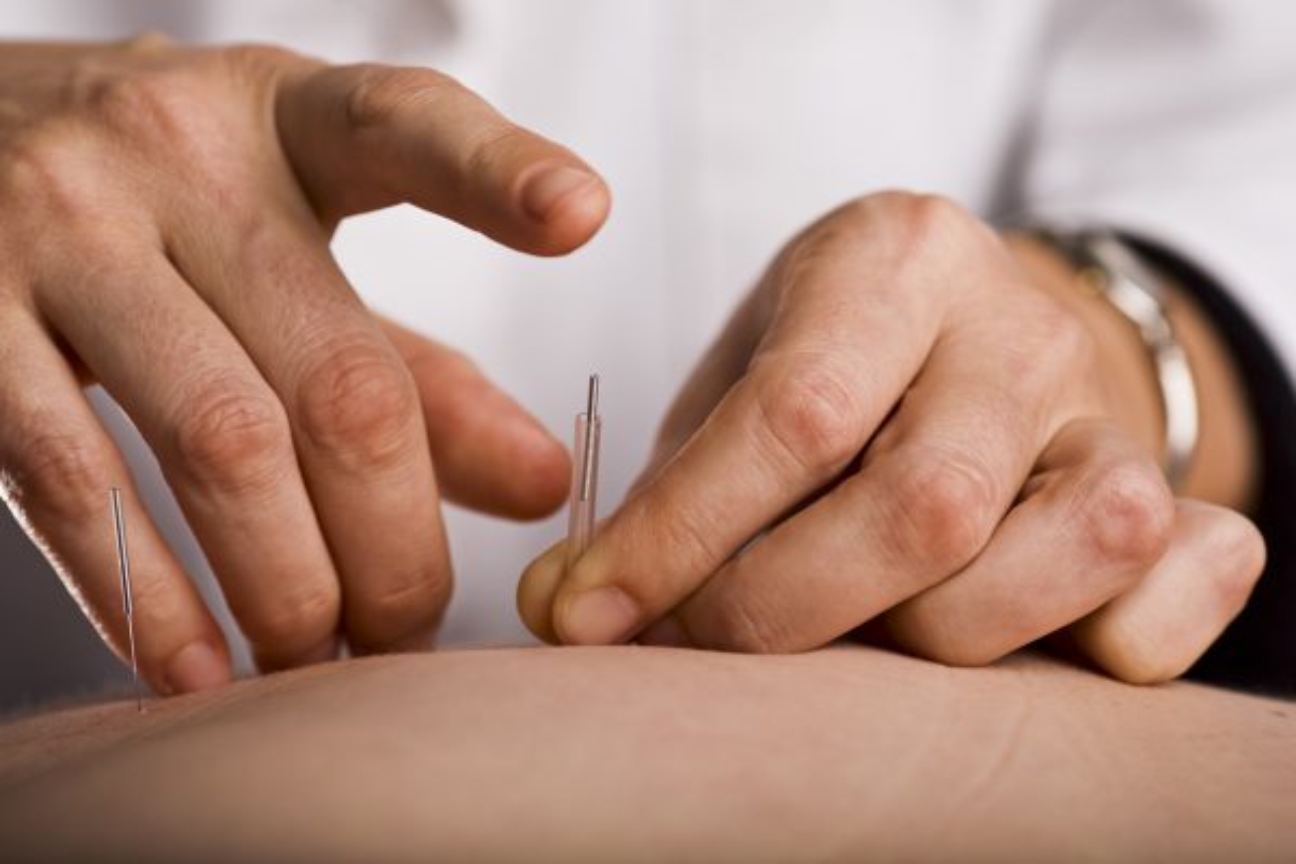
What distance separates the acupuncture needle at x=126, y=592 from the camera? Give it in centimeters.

42.9 cm

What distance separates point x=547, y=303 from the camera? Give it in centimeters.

62.1 cm

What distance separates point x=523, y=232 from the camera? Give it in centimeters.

39.9 cm

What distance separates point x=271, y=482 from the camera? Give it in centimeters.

42.2 cm

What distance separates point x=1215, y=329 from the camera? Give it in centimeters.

58.9 cm

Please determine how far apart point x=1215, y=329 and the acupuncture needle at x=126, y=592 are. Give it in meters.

0.301 m

